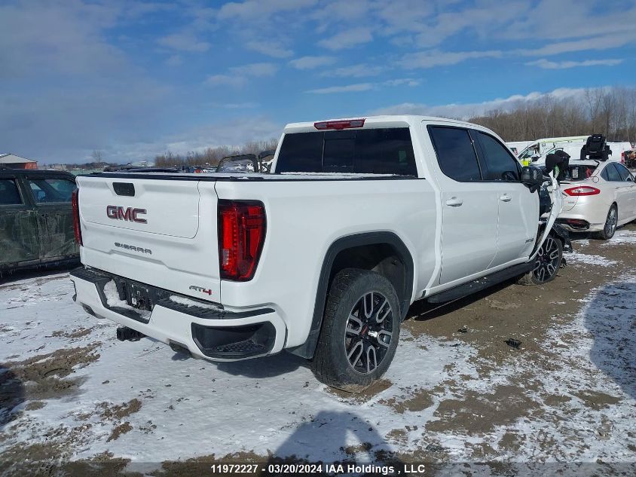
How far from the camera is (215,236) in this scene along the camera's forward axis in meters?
2.70

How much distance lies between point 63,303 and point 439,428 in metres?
4.91

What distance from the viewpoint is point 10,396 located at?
3.66 metres

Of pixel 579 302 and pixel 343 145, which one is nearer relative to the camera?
pixel 343 145

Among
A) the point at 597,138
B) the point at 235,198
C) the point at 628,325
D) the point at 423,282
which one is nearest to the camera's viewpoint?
the point at 235,198

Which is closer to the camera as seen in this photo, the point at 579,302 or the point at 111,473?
the point at 111,473

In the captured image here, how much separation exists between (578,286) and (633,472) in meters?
4.20

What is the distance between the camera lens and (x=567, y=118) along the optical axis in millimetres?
65160

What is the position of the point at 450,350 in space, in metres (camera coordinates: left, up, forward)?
(-1.20, -1.02, 4.39)

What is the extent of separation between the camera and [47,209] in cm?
742

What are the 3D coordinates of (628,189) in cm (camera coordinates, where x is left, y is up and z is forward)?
(-678, 107, 1050)

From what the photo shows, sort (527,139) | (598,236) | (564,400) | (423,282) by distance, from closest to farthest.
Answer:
(564,400), (423,282), (598,236), (527,139)

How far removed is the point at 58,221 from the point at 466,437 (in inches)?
271

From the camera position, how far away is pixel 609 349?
4322mm

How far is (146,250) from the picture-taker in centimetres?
319

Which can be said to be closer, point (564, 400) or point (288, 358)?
point (564, 400)

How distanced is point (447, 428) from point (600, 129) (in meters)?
71.8

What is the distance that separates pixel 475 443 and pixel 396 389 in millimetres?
789

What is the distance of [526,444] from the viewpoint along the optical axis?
9.67ft

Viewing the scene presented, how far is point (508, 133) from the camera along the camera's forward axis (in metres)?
66.2

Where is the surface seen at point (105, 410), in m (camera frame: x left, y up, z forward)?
(1.50, -1.21, 3.40)

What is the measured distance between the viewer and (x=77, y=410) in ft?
11.2

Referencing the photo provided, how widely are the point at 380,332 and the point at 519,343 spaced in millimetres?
1609
